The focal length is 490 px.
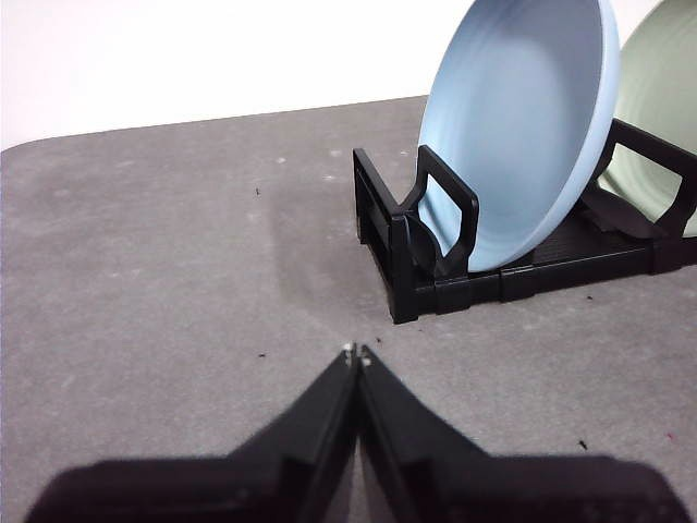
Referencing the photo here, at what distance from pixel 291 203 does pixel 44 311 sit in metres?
0.223

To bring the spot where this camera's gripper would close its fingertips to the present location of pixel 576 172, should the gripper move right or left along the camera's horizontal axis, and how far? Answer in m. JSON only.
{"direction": "right", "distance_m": 0.110}

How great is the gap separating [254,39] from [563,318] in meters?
0.579

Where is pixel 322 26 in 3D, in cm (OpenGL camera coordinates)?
(-4.8, 33.2, -69.9)

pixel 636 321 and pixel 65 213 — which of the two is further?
pixel 65 213

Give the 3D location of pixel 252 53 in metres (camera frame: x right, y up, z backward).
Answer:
(-0.148, 0.294, -0.700)

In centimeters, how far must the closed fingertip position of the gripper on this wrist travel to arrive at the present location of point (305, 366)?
16.9

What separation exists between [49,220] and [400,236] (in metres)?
0.371

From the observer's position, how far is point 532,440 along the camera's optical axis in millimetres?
243

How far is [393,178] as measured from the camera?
0.517m

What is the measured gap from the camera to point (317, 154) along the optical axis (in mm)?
586

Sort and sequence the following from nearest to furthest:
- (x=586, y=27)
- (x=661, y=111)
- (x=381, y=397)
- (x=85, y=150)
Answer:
1. (x=381, y=397)
2. (x=586, y=27)
3. (x=661, y=111)
4. (x=85, y=150)

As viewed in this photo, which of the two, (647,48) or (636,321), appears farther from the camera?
(647,48)

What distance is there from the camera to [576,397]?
0.264 m

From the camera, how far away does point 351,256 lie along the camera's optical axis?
395mm

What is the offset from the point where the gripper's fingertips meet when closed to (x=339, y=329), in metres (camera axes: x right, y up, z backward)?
(-0.011, -0.017, -0.188)

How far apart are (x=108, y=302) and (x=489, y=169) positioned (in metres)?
0.291

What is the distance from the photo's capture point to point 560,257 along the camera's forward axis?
1.197 ft

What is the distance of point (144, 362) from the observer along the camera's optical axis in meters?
0.305

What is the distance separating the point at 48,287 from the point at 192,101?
0.420 metres

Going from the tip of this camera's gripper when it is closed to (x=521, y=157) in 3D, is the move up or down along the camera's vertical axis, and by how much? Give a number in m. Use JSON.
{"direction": "up", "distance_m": 0.096}

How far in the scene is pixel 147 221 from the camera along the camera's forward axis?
463mm

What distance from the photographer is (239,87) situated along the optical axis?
0.721m

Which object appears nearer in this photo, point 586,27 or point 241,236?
point 586,27

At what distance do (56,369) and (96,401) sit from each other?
0.149ft

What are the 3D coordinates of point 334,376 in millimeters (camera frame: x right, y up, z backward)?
(-5, -25, -109)

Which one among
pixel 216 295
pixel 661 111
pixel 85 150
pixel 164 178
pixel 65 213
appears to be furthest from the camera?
pixel 85 150
